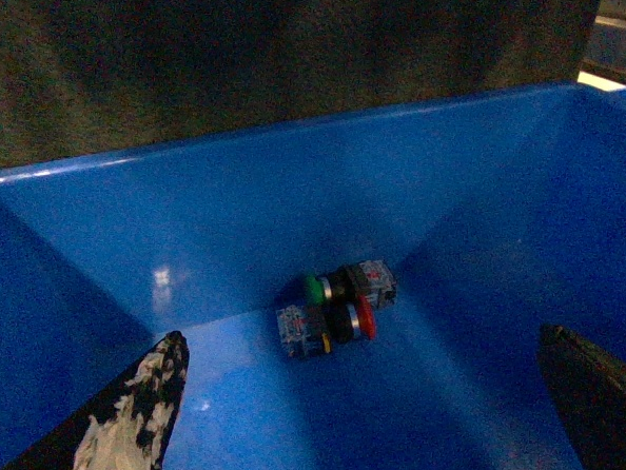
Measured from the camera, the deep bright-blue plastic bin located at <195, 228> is 0.308 metres away.
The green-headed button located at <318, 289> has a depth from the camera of 0.350 metres.
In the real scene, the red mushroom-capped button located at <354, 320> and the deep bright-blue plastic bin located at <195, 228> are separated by 0.136 metres, point to point.
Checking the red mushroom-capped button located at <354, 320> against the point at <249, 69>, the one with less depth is the point at <249, 69>.
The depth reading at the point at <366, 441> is 0.285 metres.
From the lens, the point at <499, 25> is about 0.312 metres away.
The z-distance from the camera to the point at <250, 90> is 0.284 metres.
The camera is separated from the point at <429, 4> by 0.289 metres.
